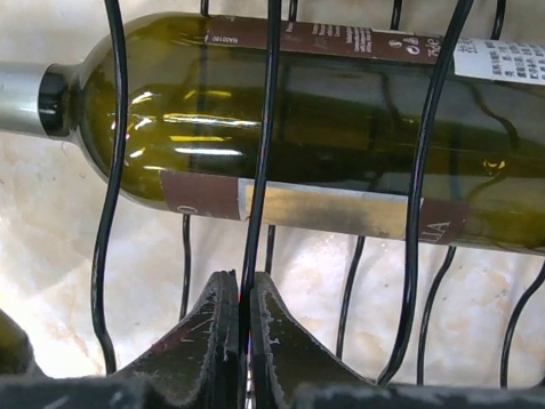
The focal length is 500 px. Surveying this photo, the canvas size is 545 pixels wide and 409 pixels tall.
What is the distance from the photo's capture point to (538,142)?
6.16 inches

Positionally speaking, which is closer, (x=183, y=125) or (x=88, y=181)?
(x=183, y=125)

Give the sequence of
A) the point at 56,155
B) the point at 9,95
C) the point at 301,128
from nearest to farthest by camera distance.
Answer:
the point at 301,128 < the point at 9,95 < the point at 56,155

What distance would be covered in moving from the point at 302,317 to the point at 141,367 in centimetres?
18.8

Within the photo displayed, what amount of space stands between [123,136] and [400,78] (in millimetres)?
87

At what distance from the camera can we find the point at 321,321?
259mm

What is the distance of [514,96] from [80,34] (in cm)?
19.1

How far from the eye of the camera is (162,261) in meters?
0.259

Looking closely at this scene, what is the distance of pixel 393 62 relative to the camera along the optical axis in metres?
0.158

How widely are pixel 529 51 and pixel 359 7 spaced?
0.271 ft

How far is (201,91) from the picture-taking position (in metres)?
0.158

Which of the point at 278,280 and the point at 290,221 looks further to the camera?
the point at 278,280

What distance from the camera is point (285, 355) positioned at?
8.2cm

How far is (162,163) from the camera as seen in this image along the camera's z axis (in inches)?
6.40

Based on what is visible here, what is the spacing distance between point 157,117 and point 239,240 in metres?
0.106

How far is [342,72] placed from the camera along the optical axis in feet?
0.518

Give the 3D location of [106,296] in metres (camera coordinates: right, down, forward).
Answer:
(-0.091, 0.050, 0.267)

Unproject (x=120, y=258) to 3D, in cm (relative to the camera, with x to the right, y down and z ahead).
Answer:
(-8.1, 2.9, 26.1)

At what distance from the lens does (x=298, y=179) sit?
160 mm

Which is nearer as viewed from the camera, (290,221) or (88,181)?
(290,221)

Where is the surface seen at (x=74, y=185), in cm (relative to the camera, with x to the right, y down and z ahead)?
(-10.3, -1.0, 25.3)

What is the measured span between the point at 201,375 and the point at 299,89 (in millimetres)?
107

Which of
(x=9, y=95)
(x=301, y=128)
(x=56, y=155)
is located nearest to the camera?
(x=301, y=128)
